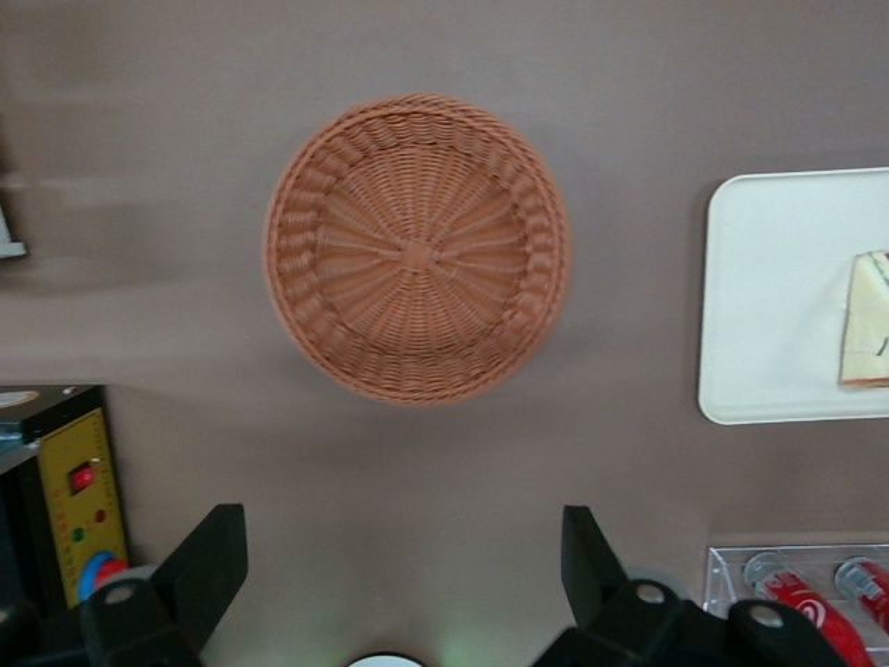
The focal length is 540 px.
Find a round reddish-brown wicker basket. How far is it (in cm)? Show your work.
Location: (418, 239)
Edges: (294, 157), (541, 342)
Size in pixels = √((541 − 294)² + (342 − 157)²) = 309 px
Actual size ≈ 28.9 cm
Distance from the camera = focal length × actual size ÷ size in pixels = 540 × 28.9 ÷ 309 = 50.5 cm
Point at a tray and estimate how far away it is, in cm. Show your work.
Location: (785, 232)
Edges: (793, 174), (793, 420)
Size in pixels = 420 − 174 = 246 px
Actual size ≈ 26.5 cm
Distance from the camera = focal length × actual size ÷ size in pixels = 540 × 26.5 ÷ 246 = 58.2 cm
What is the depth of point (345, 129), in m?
0.490
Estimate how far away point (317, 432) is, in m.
0.614
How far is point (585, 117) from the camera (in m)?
0.535
